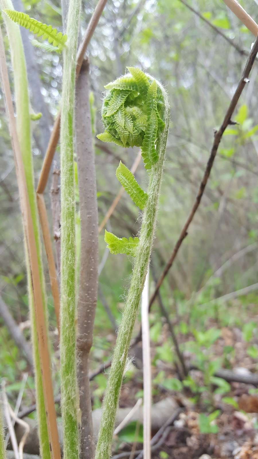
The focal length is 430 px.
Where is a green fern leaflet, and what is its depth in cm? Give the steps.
Position in the image: (38, 28)
Edges: (3, 9), (64, 43)
Apparent size = √((64 - 3)² + (43 - 9)²) = 70 px
Actual size ≈ 3.1 cm
Depth = focal length × actual size / apparent size = 430 × 3.1 / 70 = 19.0 cm
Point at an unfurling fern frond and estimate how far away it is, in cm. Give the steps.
Position in the image: (134, 114)
Edges: (127, 67), (146, 168)
Apparent size = √((146 - 127)² + (168 - 67)²) = 103 px
Actual size ≈ 4.5 cm
Depth = focal length × actual size / apparent size = 430 × 4.5 / 103 = 18.8 cm
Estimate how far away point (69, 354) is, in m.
0.18
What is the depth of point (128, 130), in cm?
18.9
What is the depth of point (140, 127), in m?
0.19
